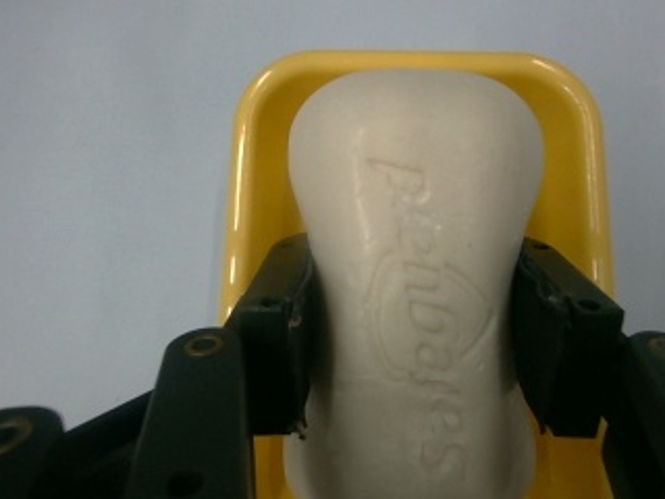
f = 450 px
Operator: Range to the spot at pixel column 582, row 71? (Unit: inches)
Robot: 5.8 in
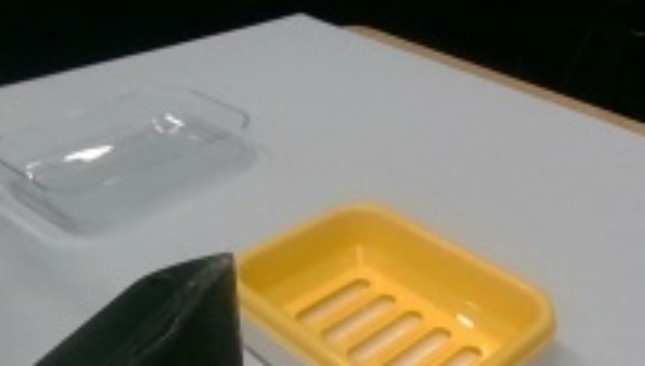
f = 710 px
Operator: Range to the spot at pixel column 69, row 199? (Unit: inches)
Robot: 17.7 in
